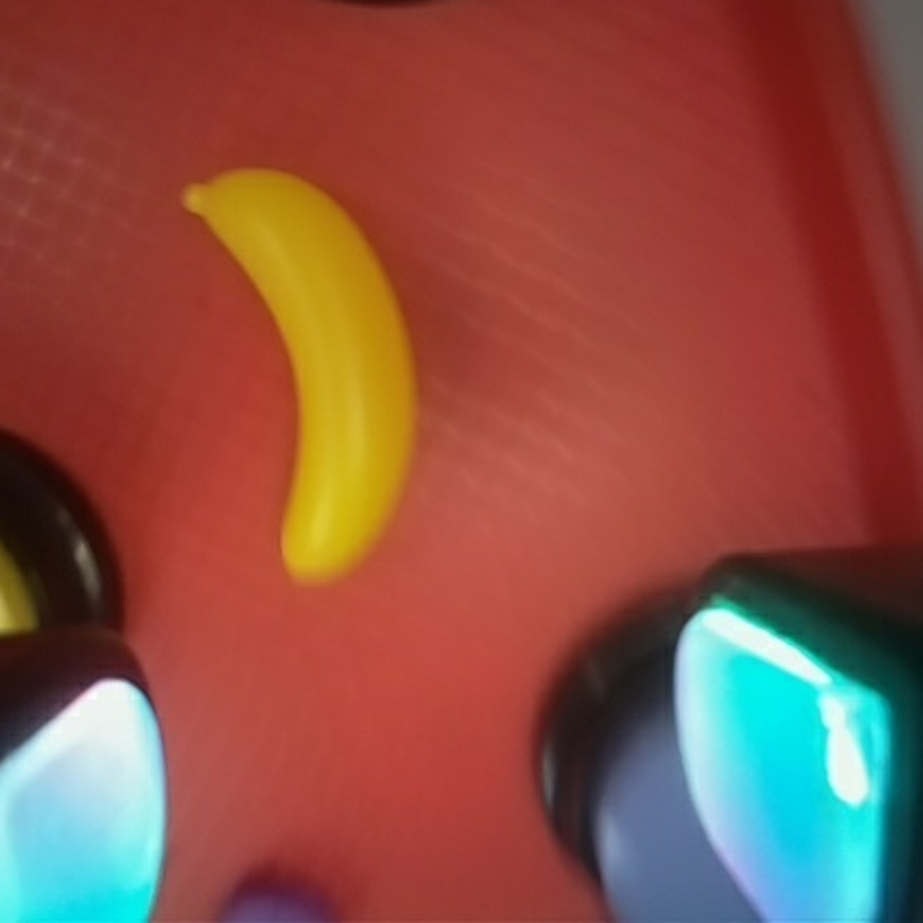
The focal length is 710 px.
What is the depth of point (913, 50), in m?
0.150
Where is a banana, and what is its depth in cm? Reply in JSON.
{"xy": [321, 282], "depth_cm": 13.6}
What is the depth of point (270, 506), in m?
0.166
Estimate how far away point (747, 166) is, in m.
0.155
